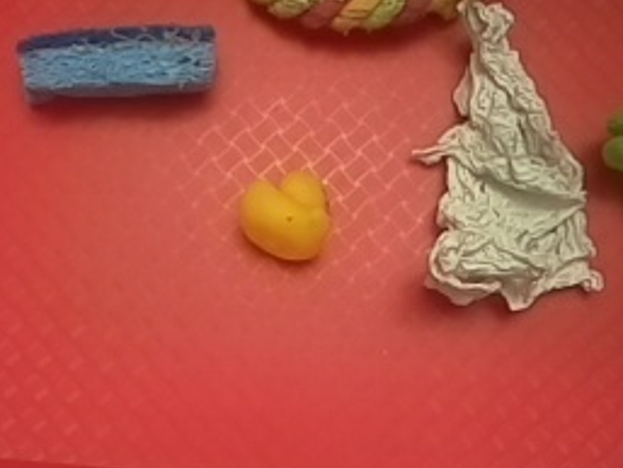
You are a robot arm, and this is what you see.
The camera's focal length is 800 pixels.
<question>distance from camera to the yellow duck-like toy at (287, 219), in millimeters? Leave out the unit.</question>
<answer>281</answer>
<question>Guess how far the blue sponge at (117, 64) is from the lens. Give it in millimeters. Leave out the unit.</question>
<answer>286</answer>
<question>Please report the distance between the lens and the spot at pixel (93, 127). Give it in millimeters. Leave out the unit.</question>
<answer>300</answer>
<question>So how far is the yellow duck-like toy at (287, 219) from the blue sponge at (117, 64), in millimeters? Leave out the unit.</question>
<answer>82</answer>
